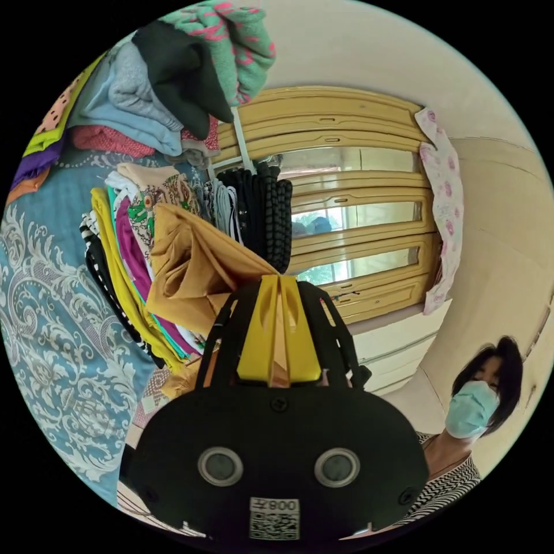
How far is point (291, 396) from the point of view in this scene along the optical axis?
0.049m

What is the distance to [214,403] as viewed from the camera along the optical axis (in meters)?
0.046

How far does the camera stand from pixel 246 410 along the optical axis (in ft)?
0.146

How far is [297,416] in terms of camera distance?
43 millimetres

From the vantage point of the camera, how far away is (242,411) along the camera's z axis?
0.044 m

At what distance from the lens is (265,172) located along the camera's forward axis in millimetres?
726

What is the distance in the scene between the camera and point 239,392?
5.0 cm

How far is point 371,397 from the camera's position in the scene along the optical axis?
0.046 m
